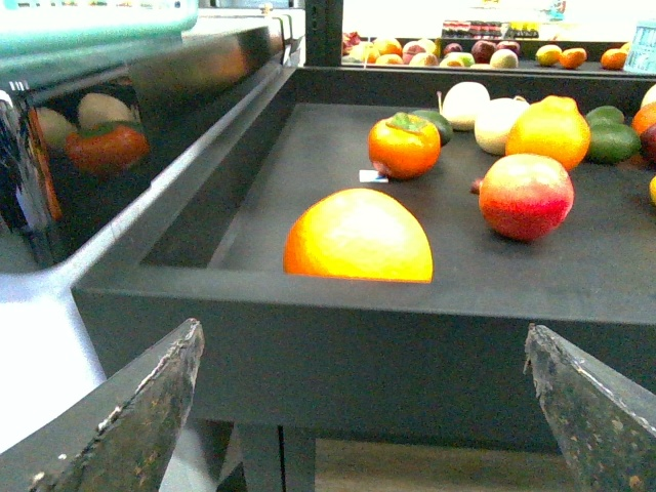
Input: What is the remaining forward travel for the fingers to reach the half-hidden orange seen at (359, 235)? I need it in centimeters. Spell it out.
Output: Twelve centimetres.
